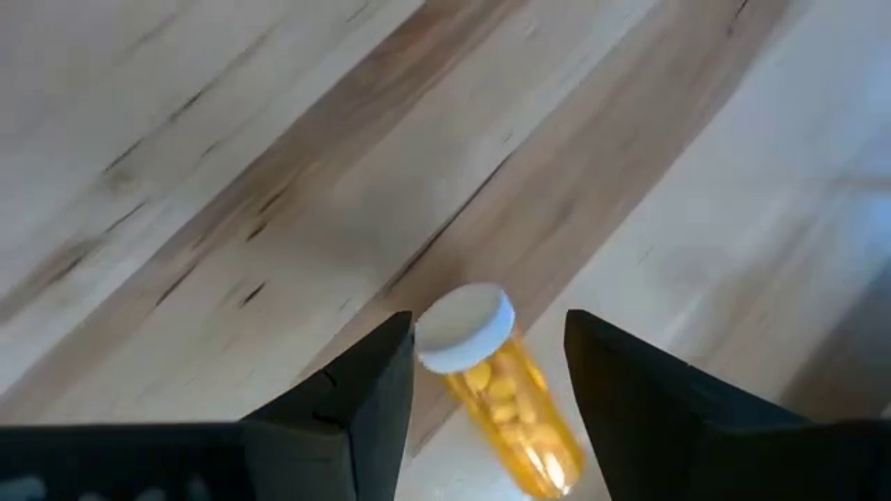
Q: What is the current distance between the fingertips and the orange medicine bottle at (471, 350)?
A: 0.9 centimeters
